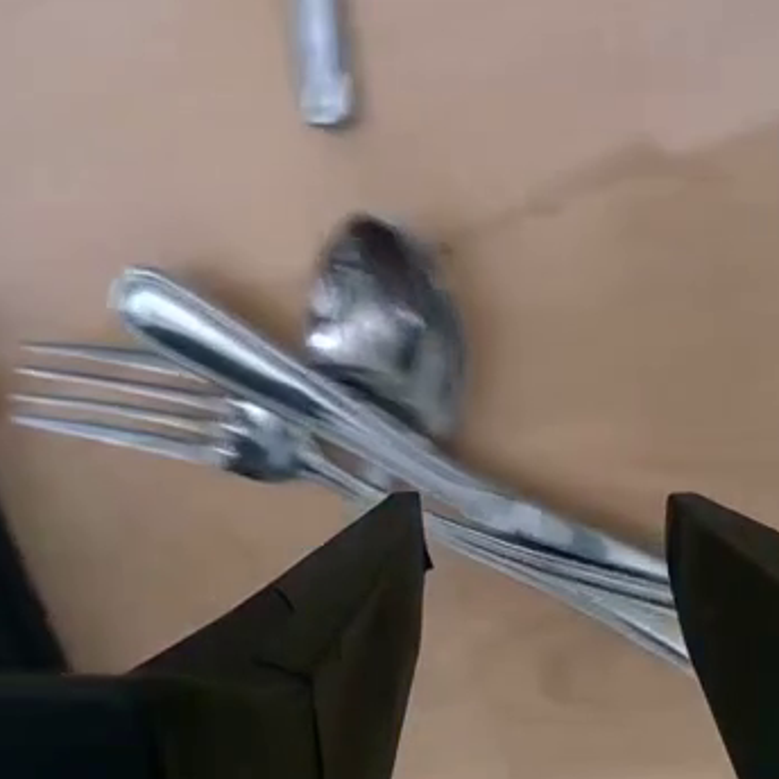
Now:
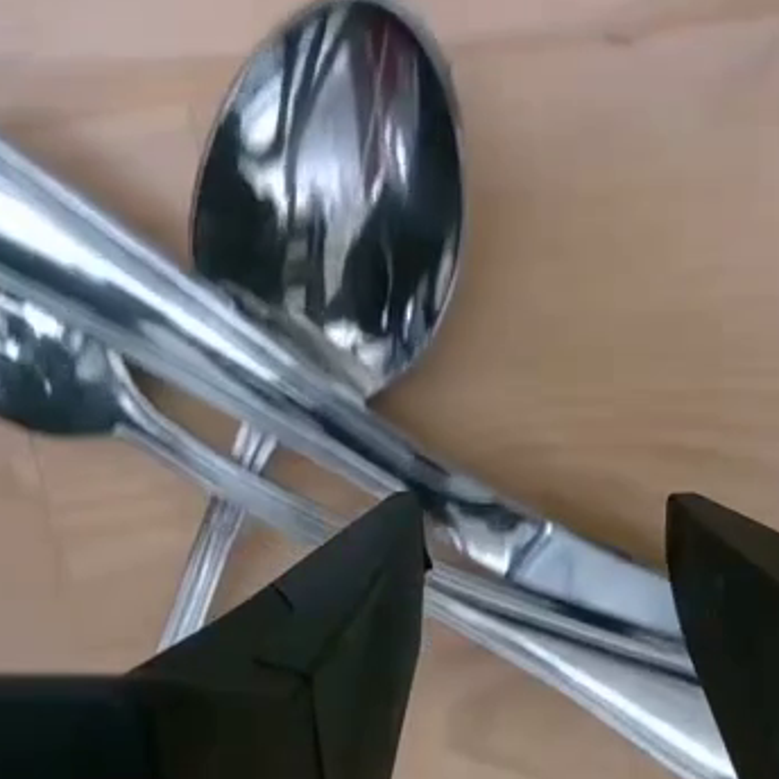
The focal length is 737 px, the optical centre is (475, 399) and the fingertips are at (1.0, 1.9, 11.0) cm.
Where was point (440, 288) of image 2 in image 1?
[446, 372]
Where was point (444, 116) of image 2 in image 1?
[423, 277]
